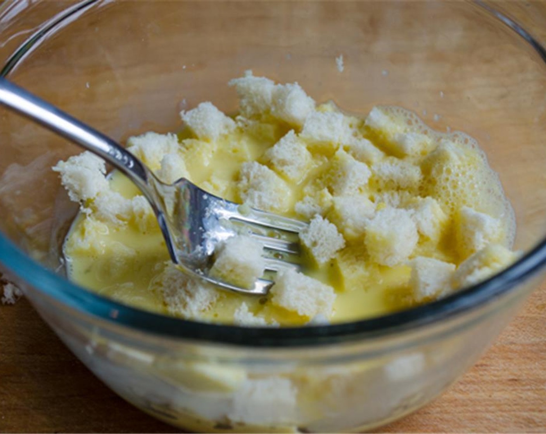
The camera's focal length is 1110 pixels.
Could you tell me how long the beaten egg liquid is in the real world? Measure in centimetres. No need to be exact. Write numbers in words. thirteen centimetres
Please estimate the real-world length of the egg and cream mixture at (315, 176), taking its longest visible dimension. Measure in centimetres. No need to be exact. Write numbers in words. thirteen centimetres
Who's closer to the camera, the bread crumb at (302, 294) or the egg and cream mixture at (315, 176)? the bread crumb
Quick check: how far is the egg and cream mixture at (315, 176) from the beaten egg liquid at (349, 272)? Measure in centimetres. No need to be exact. Write numbers in words. five centimetres
